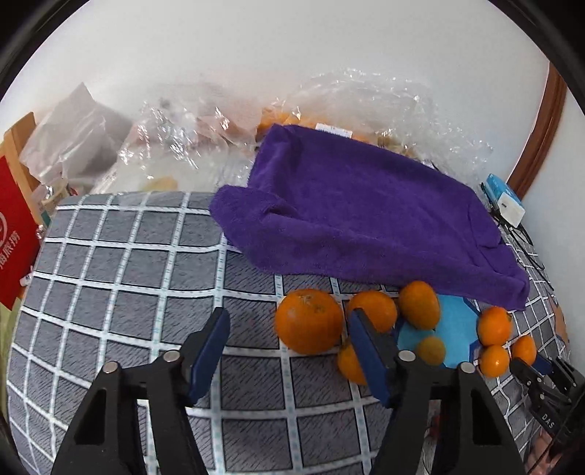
I'm curious how wide the orange at [309, 317] is. Somewhere near 4.0 cm.
between the purple towel and the orange at [309, 317] which is further from camera The purple towel is the farther one.
I'd like to know the distance between the purple towel at [325, 203] and the orange at [309, 317]. Estimated: 13.3 cm.
